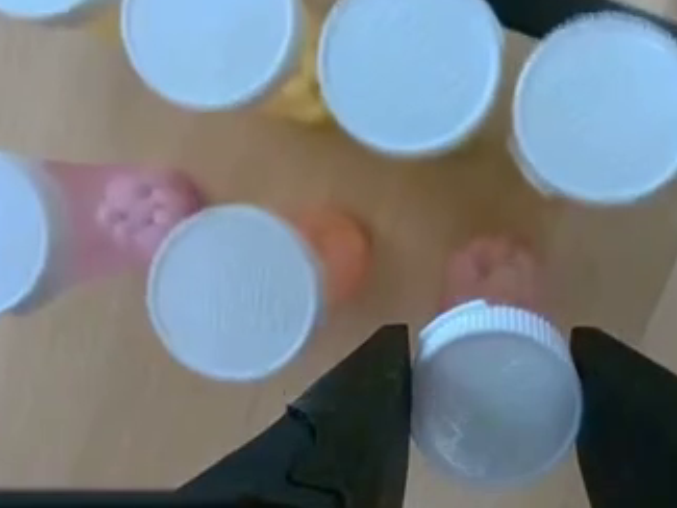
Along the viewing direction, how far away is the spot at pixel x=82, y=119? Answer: 16.8 cm.
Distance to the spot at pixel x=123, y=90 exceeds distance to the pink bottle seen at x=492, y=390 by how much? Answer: 7.6 cm.
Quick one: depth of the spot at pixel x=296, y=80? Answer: 9.9 cm.
